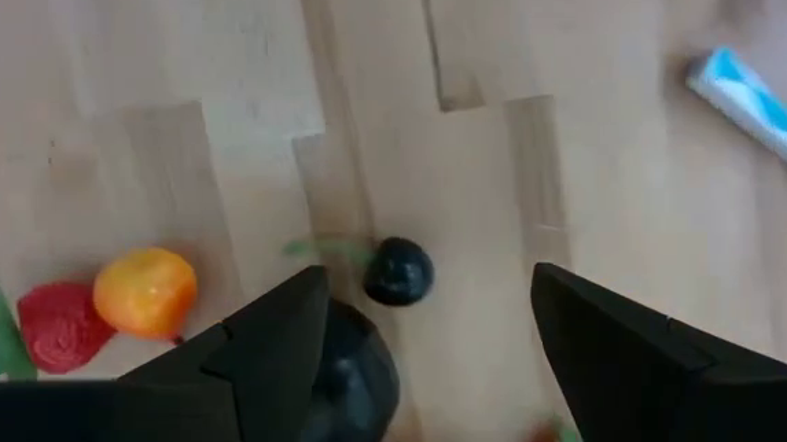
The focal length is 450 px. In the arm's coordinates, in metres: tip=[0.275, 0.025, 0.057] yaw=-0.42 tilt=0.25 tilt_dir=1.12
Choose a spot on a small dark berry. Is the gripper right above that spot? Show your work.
Small dark berry: at (397, 271)
Going straight down, the gripper lands at: (425, 250)
Offset right in the image ≈ -0.010 m
Offset up in the image ≈ -0.007 m
Image right, in the arm's axes = (cos(yaw), sin(yaw)) = (cos(-0.42), sin(-0.42)) = (0.913, -0.408)
Image up, in the arm's axes = (-sin(yaw), cos(yaw)) = (0.408, 0.913)
Move = offset right * image right + offset up * image up = -0.010 * (0.913, -0.408) + (-0.007) * (0.408, 0.913) = (-0.012, -0.002) m
Goal = tip + move = (0.275, 0.025) + (-0.012, -0.002) = (0.263, 0.023) m
Distance to move = sqrt((-0.012)^2 + (-0.002)^2) = 0.012 m
Lined up (within 0.02 m)? 0.012 < 0.02, so yes
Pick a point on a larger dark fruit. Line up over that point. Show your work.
Larger dark fruit: at (352, 382)
Going straight down, the gripper lands at: (425, 250)
Offset right in the image ≈ -0.025 m
Offset up in the image ≈ -0.041 m
Image right, in the arm's axes = (cos(yaw), sin(yaw)) = (cos(-0.42), sin(-0.42)) = (0.913, -0.408)
Image up, in the arm's axes = (-sin(yaw), cos(yaw)) = (0.408, 0.913)
Move = offset right * image right + offset up * image up = -0.025 * (0.913, -0.408) + (-0.041) * (0.408, 0.913) = (-0.040, -0.027) m
Goal = tip + move = (0.275, 0.025) + (-0.040, -0.027) = (0.235, -0.002) m
Distance to move = sqrt((-0.040)^2 + (-0.027)^2) = 0.048 m
Lined up already (within 0.02 m)? 0.048 >= 0.02, so no
